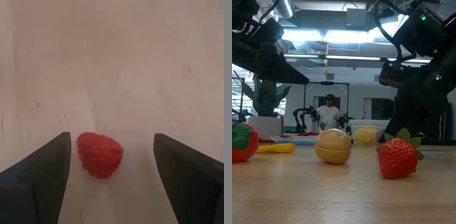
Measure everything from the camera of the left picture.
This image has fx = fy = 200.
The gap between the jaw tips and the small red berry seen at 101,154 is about 0.9 centimetres.
